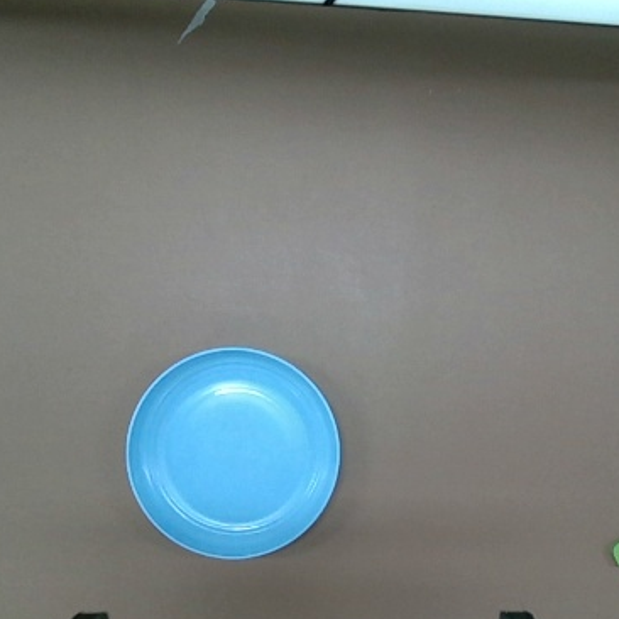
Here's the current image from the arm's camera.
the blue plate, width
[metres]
0.200 m.
